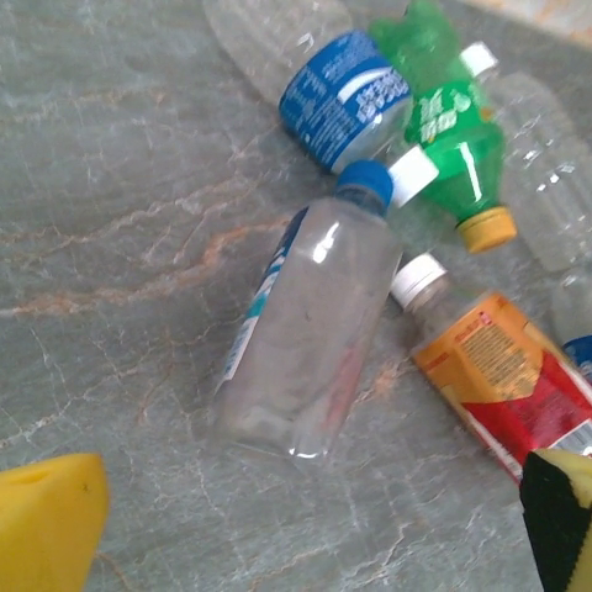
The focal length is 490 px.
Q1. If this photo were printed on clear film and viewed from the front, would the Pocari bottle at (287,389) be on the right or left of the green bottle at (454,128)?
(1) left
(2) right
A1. 1

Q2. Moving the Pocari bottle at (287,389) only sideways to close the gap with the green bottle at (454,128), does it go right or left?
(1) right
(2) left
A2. 1

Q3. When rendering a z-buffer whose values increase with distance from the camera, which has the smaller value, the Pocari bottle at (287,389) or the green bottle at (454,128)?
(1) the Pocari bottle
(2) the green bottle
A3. 1

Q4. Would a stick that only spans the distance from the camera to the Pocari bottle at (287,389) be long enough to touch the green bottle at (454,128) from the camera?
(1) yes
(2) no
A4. 2

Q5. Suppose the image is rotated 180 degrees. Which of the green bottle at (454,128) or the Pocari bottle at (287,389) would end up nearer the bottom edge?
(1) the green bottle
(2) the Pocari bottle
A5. 1

